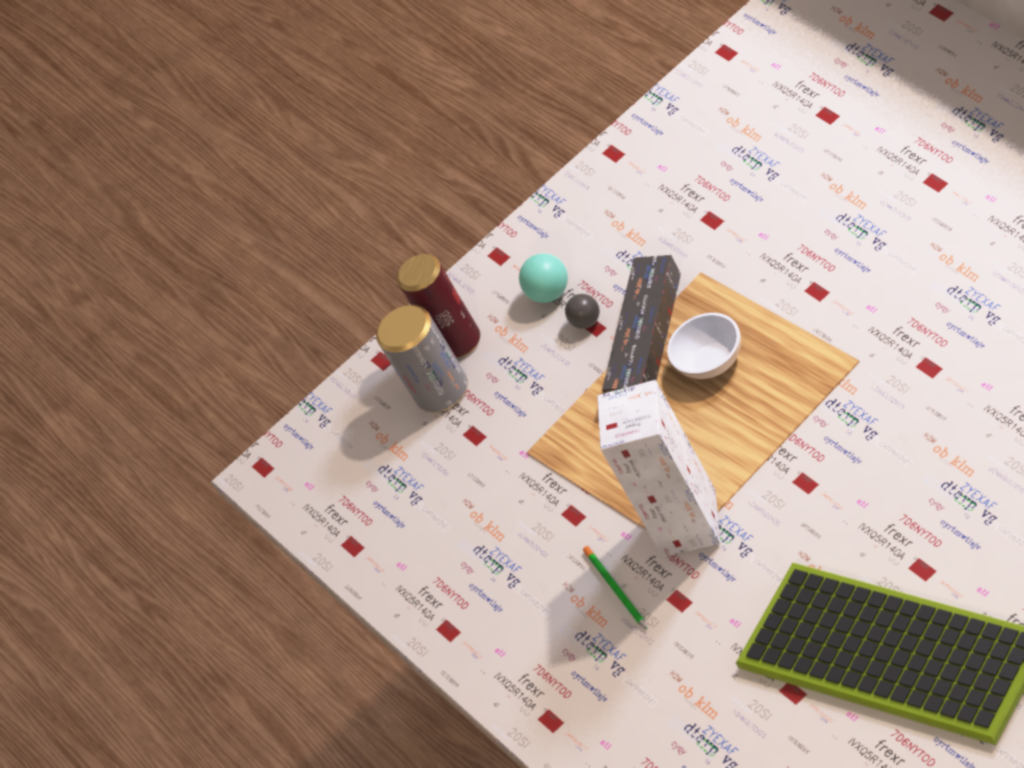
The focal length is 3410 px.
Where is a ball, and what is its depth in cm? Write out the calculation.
Position in the image: (543, 277)
Opposite edges: (543, 253), (543, 302)
Span in the image = 302 - 253 = 49 px
Physical span ~ 5.6 cm
Distance = focal length * physical span / span in the image = 3410 * 5.6 / 49 = 389.7 cm
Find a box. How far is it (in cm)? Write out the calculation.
Position in the image: (643, 322)
Opposite edges: (619, 320), (667, 331)
Span in the image = sqrt((667 - 619)**2 + (331 - 320)**2) = 49 px
Physical span ~ 5.5 cm
Distance = focal length * physical span / span in the image = 3410 * 5.5 / 49 = 382.8 cm
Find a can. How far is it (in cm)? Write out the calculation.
Position in the image: (422, 358)
Opposite edges: (392, 311), (452, 405)
Span in the image = sqrt((452 - 392)**2 + (405 - 311)**2) = 112 px
Physical span ~ 13.2 cm
Distance = focal length * physical span / span in the image = 3410 * 13.2 / 112 = 401.9 cm
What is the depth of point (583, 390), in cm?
381.6
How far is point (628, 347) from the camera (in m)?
3.776
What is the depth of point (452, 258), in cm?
504.9
